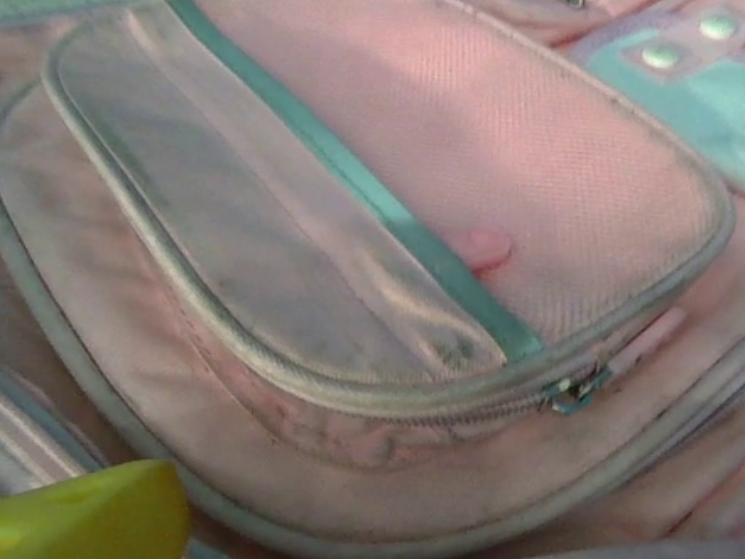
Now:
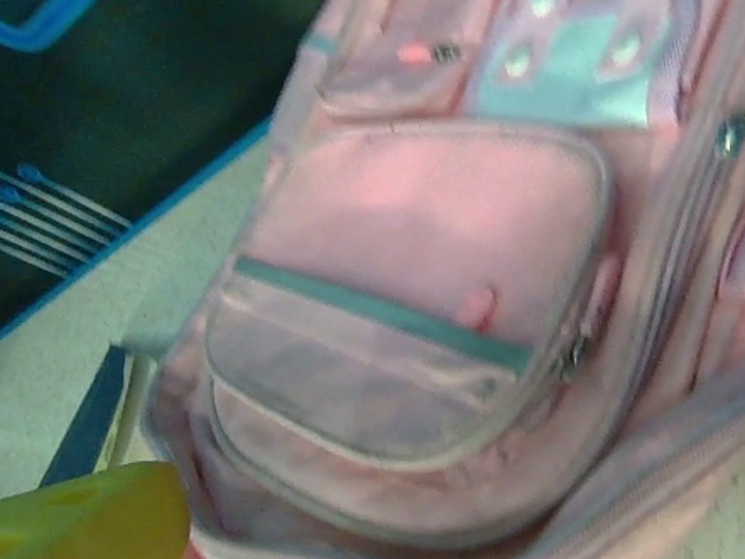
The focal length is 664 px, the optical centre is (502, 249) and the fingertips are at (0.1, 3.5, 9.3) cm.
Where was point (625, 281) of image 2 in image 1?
[682, 347]
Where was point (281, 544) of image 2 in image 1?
out of view
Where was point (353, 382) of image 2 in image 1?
[254, 217]
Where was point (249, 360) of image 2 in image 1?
[112, 97]
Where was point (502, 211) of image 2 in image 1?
[570, 174]
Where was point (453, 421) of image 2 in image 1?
[382, 358]
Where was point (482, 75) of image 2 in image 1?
[609, 40]
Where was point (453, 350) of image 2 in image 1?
[428, 272]
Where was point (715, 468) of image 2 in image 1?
out of view
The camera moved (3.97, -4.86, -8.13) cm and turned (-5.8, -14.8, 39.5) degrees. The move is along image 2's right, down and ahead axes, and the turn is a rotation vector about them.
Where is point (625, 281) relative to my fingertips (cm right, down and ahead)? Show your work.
In image 1: (682, 347)
Lens distortion: small
Without the rotation = (682, 347) rotated by (5.8, 14.8, -39.5) degrees = (872, 77)
Shift in x = 872 − 625 = 247 px
Pixels from centre = 872 − 502 = 370 px
Depth = (focal length × move right − pixels from centre × move ahead) / shift = (664 × 3.97 − 370 × (-8.13)) / 247 = (2636.08 − (-3008.1)) / 247 = 5644.18 / 247 = 22.9 cm
Right of the camera = (x − centre x) × depth / focal length = (625 − 502) × 22.9 / 664 = 4.2 cm
Down from the camera = (y − centre y) × depth / focal length = (281 − 249) × 22.9 / 664 = 1.1 cm
From the fingertips = (right, down, depth) − fingertips = (4.2, 1.1, 22.9) − (0.1, 3.5, 9.3) = (4.1, -2.4, 13.6) cm
Between the fingers? no
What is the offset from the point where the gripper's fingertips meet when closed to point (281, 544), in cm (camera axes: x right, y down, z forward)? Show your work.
In image 1: out of view, so can't triangulate
Depth ≈ 24.2 cm
Right of the camera ≈ -8.2 cm
Down from the camera ≈ 10.9 cm
From the fingertips = (right, down, depth) − fingertips = (-8.2, 10.9, 24.2) − (0.1, 3.5, 9.3) = (-8.3, 7.4, 14.9) cm
Between the fingers? no
